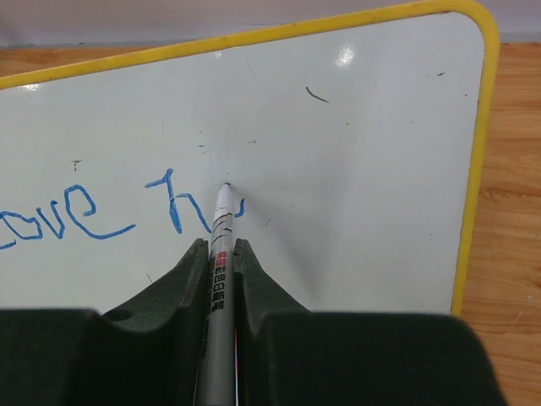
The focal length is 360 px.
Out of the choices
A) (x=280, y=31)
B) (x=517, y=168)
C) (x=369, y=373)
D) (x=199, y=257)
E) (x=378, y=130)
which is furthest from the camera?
(x=517, y=168)

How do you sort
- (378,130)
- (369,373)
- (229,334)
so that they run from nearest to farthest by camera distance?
(369,373), (229,334), (378,130)

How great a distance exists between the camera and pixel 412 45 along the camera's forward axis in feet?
0.545

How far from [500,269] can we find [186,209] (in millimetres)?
291

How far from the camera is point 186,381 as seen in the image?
7.6cm

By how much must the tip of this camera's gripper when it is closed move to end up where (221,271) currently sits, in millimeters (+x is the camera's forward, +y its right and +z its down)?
(-30, 4, 4)

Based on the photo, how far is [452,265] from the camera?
21.9cm

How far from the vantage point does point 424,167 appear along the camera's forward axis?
19.2 centimetres

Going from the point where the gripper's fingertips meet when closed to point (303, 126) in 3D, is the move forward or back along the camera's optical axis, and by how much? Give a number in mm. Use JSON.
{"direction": "forward", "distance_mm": 34}

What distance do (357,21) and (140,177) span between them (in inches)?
5.17

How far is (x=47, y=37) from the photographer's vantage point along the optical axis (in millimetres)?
567

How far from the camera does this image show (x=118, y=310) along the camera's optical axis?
7.7 centimetres

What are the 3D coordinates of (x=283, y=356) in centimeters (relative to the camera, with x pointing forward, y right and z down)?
(3.2, 0.1, 1.4)

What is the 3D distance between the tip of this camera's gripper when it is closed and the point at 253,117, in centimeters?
7.0

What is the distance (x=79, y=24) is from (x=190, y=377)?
62.1 cm

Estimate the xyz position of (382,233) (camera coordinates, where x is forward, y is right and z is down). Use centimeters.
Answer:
(20.9, 6.2, 1.7)

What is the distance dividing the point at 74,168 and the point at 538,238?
0.384m

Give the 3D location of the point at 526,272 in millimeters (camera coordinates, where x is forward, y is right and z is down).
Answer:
(337, 222, 61)

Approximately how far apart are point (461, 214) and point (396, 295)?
0.203 ft

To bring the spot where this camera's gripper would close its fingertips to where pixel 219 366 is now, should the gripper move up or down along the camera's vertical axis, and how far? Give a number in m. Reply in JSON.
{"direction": "down", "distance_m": 0.020}

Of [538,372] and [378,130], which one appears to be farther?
[538,372]

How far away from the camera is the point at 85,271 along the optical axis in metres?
0.223

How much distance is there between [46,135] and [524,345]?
38.2cm

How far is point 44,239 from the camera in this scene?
213 mm

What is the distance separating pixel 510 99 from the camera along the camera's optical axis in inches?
16.14

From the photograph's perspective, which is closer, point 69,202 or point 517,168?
point 69,202
